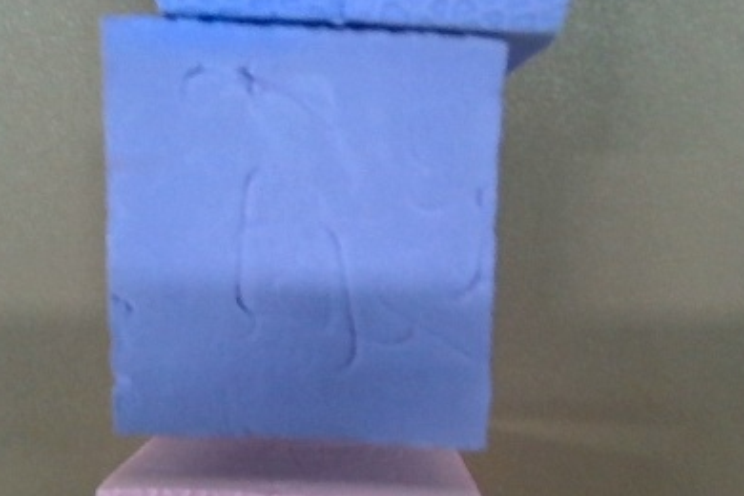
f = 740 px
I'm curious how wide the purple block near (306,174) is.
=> 2.2 in
